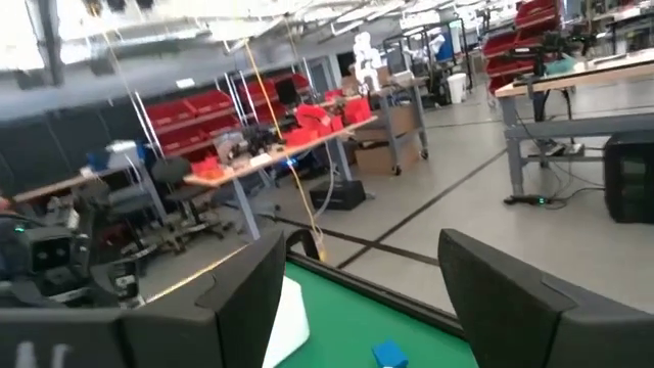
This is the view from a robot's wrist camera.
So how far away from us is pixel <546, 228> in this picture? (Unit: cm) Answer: around 200.1 cm
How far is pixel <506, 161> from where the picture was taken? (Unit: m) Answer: around 3.137 m
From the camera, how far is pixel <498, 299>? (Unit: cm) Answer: around 7.4 cm
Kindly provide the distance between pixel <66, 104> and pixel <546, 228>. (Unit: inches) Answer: around 174.3 in
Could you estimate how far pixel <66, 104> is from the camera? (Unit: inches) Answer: around 134.3 in
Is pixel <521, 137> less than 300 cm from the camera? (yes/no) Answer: yes
